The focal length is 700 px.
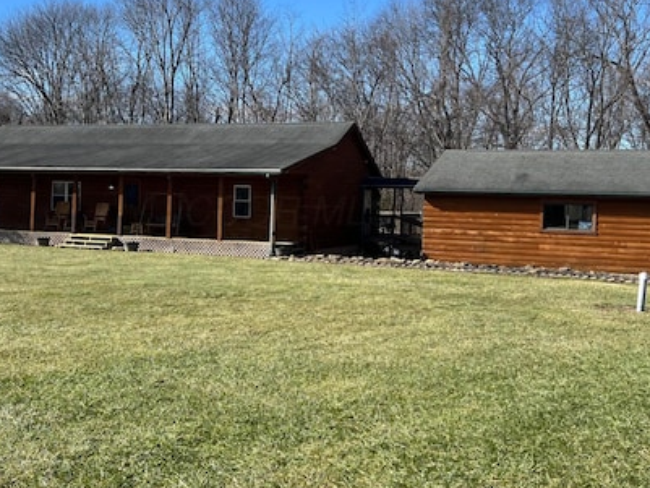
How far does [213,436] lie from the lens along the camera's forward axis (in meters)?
4.43

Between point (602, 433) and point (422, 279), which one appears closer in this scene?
point (602, 433)

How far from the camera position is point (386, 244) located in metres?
22.7

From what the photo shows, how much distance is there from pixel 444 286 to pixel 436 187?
530cm

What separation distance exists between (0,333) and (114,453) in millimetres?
3965

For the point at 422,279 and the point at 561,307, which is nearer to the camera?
the point at 561,307

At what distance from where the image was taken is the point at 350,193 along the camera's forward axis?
77.1 ft

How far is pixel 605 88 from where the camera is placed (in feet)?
104

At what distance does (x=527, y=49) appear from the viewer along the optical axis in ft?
109

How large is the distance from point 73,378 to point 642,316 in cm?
780

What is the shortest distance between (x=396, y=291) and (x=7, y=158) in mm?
16738

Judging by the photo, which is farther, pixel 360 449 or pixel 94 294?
pixel 94 294

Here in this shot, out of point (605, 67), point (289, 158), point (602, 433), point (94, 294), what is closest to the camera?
point (602, 433)

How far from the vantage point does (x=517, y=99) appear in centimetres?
3308

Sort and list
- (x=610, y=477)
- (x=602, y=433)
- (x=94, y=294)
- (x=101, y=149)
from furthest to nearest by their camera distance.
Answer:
1. (x=101, y=149)
2. (x=94, y=294)
3. (x=602, y=433)
4. (x=610, y=477)

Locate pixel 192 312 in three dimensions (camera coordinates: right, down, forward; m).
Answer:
(-1.75, 0.89, 9.18)

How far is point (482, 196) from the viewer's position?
17935mm

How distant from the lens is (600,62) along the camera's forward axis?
3185 cm

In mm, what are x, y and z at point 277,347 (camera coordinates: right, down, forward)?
(-477, 1035, 7074)

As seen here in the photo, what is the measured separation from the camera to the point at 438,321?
9039mm

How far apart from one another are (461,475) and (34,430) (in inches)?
104

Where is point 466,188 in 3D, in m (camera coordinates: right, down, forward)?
(3.54, -1.40, 17.83)

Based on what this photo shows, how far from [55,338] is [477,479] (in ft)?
16.1
